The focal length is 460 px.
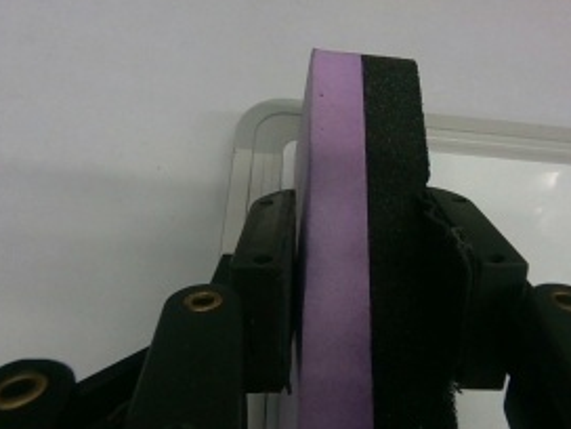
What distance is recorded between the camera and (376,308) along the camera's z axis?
0.077 meters

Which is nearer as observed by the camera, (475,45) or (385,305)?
(385,305)

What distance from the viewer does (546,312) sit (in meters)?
0.062

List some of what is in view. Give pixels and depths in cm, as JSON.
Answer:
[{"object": "eraser", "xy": [339, 276], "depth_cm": 7.9}]

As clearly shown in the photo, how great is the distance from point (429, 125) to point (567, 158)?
0.055 meters

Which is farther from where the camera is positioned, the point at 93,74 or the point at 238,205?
the point at 93,74

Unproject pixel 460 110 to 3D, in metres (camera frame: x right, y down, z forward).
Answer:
(0.075, -0.044, 0.190)

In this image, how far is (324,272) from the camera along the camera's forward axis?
0.260 ft

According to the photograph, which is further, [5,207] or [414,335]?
[5,207]

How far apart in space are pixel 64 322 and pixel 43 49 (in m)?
0.119

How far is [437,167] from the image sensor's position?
0.164m

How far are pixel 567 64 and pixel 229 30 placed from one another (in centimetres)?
16.0

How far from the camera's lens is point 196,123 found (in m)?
0.179

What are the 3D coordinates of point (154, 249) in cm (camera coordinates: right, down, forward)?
(-4.3, 1.1, 15.3)

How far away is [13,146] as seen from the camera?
170 mm

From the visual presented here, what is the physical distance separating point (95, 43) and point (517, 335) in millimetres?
196

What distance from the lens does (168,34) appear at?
0.202 meters

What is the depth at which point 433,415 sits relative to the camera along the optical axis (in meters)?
0.069
